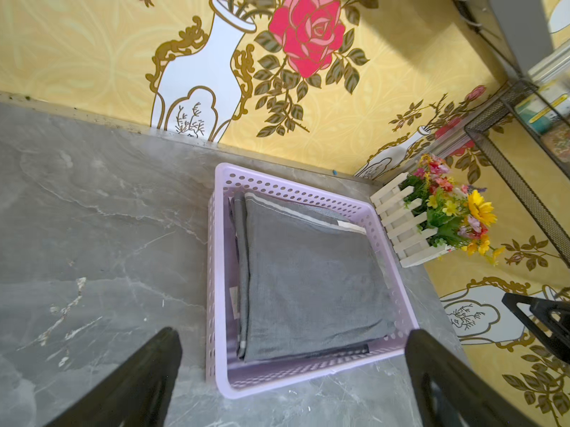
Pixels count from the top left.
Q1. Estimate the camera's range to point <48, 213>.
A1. Approximately 0.271 m

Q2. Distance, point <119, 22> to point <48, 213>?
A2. Approximately 0.229 m

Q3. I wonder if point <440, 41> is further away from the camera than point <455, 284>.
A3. No

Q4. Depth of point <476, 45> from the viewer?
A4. Approximately 0.455 m

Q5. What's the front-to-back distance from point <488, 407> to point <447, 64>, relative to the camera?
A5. Approximately 0.418 m

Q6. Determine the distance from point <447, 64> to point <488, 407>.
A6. Approximately 0.605 m

